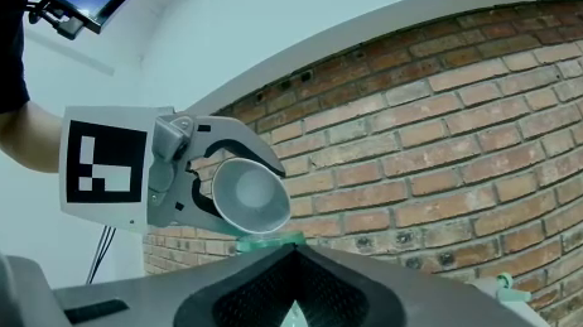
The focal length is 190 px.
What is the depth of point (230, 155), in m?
0.696
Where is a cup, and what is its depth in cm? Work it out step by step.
Pixel: (246, 193)
Edge pixels: (213, 178), (290, 217)
Apparent size = sqrt((290 - 213)^2 + (217 - 178)^2) = 86 px
Real size ≈ 8.5 cm
Depth = focal length * real size / apparent size = 190 * 8.5 / 86 = 18.8 cm
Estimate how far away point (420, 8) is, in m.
0.367
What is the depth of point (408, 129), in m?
0.427
